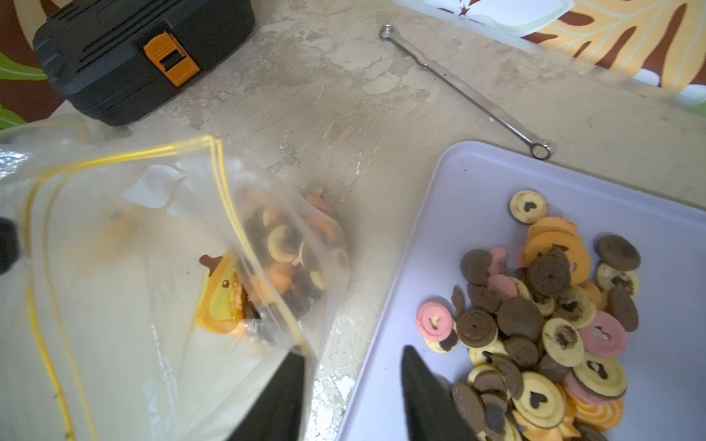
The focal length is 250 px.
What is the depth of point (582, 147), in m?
0.251
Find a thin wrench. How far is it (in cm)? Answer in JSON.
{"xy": [540, 147], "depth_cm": 24.4}
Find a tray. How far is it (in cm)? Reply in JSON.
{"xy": [464, 219], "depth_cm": 24.2}
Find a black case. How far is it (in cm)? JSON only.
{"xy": [89, 42], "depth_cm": 27.8}
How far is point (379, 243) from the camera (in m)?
0.249
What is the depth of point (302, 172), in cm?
28.1
